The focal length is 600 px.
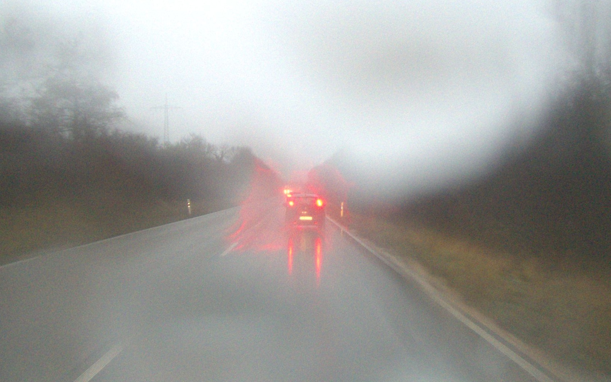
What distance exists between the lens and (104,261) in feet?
40.4

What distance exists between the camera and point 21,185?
21581mm

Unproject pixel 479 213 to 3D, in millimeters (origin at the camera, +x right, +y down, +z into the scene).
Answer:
(7260, 891, 25045)

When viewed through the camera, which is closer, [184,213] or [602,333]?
[602,333]

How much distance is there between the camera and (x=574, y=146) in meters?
17.0

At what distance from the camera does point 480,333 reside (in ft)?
23.2

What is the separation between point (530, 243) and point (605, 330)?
12020 millimetres

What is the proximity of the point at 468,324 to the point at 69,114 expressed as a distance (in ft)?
89.3

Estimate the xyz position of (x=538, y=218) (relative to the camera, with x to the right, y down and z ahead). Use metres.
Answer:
(6.78, 0.76, 17.48)

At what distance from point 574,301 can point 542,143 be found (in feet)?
33.8

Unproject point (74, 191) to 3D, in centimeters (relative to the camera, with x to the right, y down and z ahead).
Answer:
(-1042, 5, 2724)

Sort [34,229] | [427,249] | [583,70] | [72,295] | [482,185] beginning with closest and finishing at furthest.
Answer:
[72,295] < [427,249] < [583,70] < [34,229] < [482,185]

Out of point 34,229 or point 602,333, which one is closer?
point 602,333

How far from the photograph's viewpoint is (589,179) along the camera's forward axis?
1507cm

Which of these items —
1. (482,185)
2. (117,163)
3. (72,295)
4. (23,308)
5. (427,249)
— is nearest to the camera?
(23,308)

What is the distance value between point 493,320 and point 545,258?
931 cm

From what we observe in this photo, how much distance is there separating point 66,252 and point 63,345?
9.46 metres

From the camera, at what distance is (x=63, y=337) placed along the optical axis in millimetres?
6298

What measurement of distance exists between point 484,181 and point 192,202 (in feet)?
60.6

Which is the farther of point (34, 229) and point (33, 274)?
point (34, 229)

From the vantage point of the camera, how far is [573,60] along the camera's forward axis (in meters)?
19.1

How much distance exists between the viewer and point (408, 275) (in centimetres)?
1126

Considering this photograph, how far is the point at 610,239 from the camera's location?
13.4m
